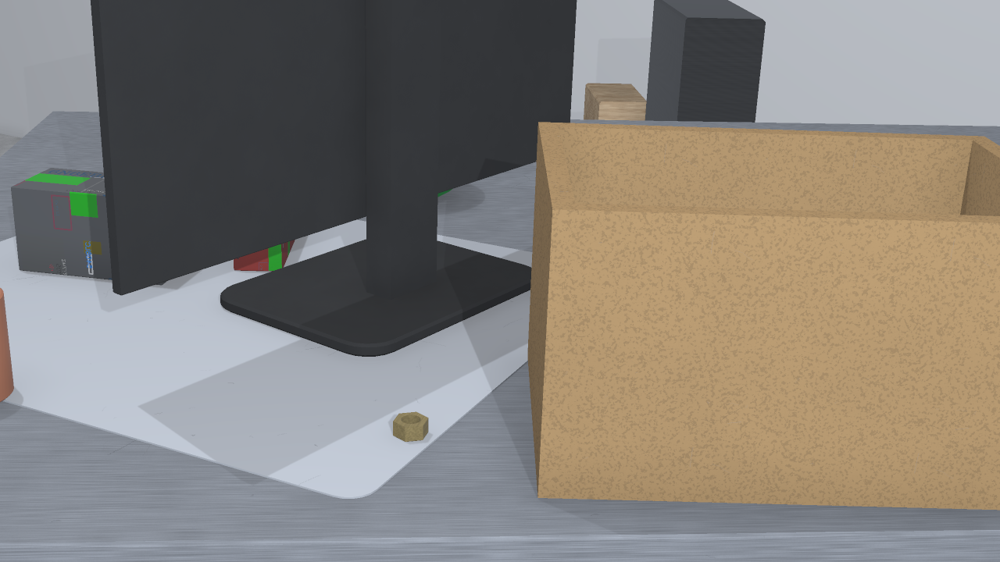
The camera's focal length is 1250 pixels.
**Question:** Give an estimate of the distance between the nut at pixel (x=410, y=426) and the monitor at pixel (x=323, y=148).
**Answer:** Best guess: 0.241 m.

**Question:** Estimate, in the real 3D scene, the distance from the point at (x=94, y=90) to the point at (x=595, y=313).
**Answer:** Estimated: 4.276 m.

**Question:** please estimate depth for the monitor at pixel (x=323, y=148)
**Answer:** Maybe 0.899 m.

